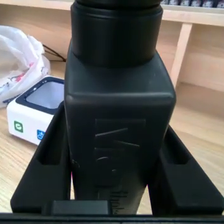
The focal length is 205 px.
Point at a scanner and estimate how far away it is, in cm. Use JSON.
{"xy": [37, 112], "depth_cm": 30.1}
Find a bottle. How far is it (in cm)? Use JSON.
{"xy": [114, 118], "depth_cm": 6.3}
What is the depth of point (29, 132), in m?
0.316
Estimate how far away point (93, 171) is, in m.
0.083
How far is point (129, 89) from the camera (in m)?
0.061
